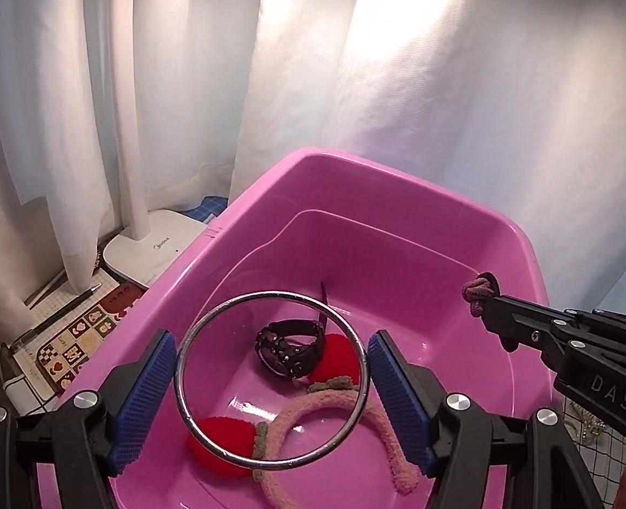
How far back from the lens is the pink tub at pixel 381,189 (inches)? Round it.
13 in

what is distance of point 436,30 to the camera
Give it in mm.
224 mm

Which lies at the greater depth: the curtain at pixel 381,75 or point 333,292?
point 333,292

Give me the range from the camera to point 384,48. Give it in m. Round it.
0.25 m

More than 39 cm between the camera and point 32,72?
no

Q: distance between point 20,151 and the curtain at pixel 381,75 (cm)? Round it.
37 cm

